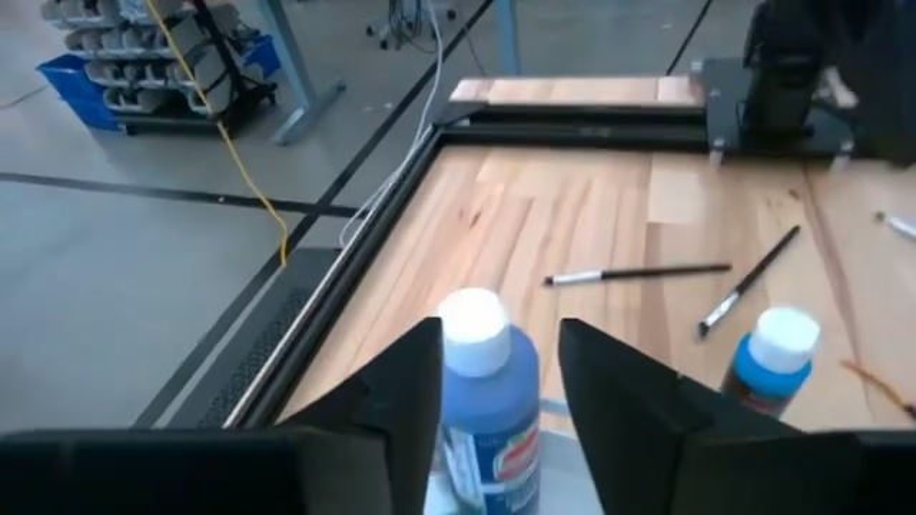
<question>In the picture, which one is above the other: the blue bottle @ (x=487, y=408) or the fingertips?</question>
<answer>The fingertips.</answer>
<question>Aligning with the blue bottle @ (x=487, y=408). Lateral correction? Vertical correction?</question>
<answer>Left: 0.001 meters and down: 0.058 meters.</answer>
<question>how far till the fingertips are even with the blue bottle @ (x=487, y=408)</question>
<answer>0.051 meters.</answer>
